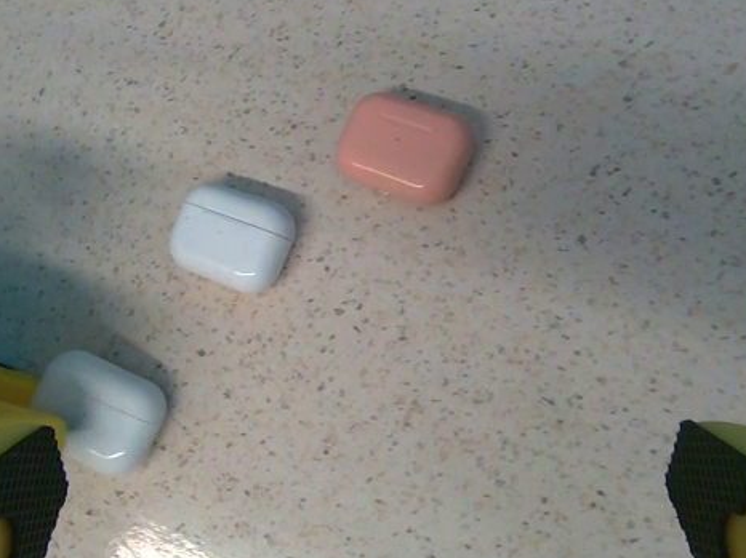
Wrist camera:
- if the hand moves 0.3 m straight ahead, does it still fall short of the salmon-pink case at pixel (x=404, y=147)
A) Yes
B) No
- B
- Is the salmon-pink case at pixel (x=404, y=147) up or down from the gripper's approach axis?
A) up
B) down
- B
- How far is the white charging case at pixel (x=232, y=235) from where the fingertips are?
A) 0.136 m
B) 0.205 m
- B
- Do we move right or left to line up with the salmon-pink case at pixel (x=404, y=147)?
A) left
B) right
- B
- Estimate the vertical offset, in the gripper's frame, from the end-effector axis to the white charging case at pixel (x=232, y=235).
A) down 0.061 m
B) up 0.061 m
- A
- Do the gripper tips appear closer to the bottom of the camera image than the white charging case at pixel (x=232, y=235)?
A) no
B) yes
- B
